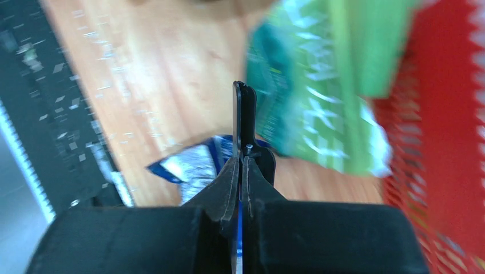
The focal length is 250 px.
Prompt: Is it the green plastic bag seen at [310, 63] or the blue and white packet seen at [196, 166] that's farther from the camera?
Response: The blue and white packet is further away.

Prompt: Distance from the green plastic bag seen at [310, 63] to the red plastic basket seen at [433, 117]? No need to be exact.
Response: Roughly 16 centimeters.

